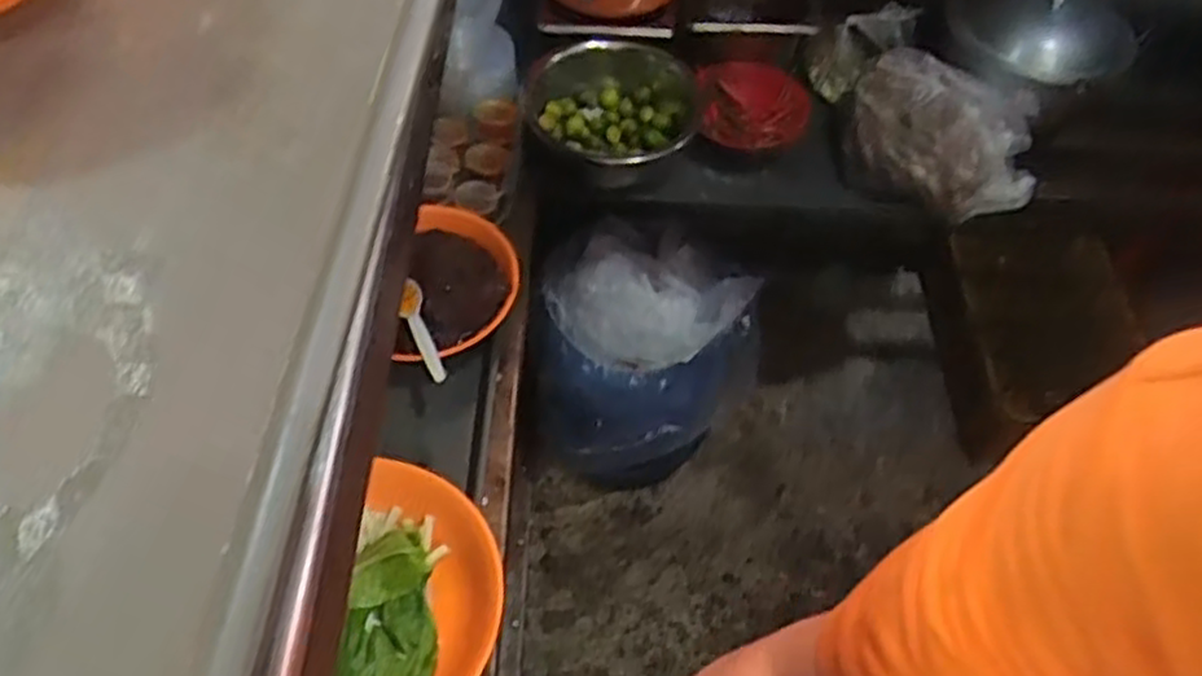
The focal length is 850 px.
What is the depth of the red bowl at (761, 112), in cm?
96.9
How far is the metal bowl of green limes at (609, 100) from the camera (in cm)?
94.0
